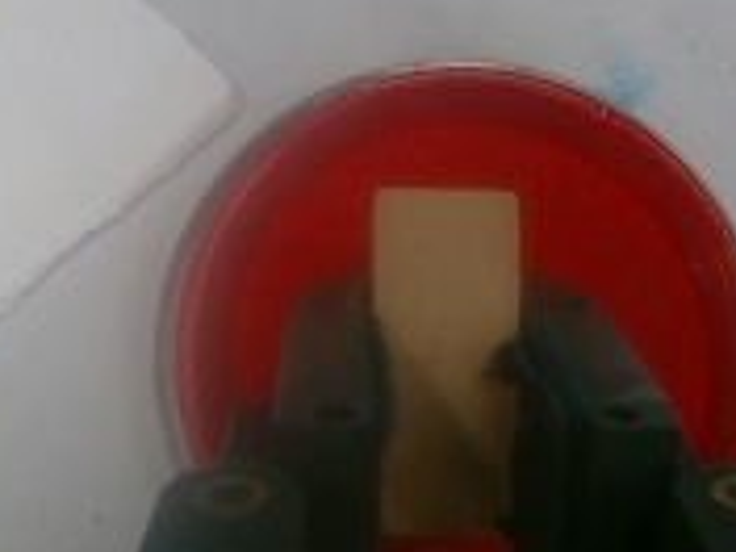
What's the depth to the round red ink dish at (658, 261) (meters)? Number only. 0.121
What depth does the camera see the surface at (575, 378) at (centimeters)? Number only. 8.0
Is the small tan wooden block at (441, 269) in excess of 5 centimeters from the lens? yes
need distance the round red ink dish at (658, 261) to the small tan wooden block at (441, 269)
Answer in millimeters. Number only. 42
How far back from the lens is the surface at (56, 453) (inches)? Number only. 4.7
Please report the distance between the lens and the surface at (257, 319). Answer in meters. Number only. 0.115
